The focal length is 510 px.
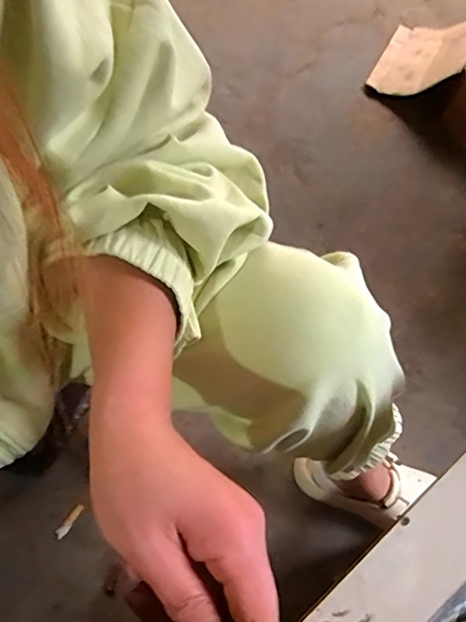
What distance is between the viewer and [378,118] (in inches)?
40.64

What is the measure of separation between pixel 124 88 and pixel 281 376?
0.19 meters

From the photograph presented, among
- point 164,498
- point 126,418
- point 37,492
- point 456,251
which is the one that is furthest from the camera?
point 456,251

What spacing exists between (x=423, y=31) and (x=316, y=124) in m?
0.26

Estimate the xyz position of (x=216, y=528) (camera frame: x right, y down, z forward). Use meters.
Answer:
(-0.007, 0.095, 0.210)

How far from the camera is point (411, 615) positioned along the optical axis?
28.2cm

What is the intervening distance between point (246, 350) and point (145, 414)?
104 millimetres

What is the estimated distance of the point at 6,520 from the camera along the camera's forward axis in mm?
712

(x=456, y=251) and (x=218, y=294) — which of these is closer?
(x=218, y=294)

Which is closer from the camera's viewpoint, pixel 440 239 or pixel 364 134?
pixel 440 239

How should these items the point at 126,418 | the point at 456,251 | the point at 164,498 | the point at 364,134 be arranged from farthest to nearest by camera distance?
the point at 364,134 → the point at 456,251 → the point at 126,418 → the point at 164,498

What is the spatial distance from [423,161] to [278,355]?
775 millimetres

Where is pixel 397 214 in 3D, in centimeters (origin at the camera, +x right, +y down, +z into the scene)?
(29.9, -16.7, 96.9)

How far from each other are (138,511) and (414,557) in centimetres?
19.0

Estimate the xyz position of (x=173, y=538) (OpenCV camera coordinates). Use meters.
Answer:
(-0.026, 0.100, 0.210)

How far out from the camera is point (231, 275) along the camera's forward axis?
34.6 cm

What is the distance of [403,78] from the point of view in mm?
1029

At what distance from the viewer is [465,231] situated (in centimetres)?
89.6

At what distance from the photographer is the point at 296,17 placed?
1.08 m

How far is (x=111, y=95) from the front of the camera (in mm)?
302

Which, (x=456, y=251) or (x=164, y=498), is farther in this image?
(x=456, y=251)

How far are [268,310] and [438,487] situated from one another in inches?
6.24

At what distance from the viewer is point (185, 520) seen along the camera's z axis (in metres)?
0.21
